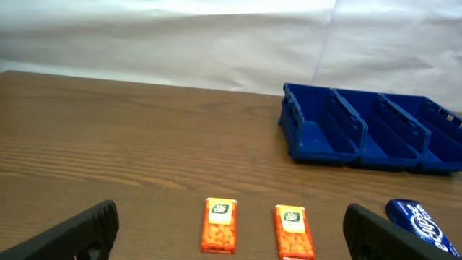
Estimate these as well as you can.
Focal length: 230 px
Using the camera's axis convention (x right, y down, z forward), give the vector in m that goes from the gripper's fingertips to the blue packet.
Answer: (0.219, 0.066, 0.182)
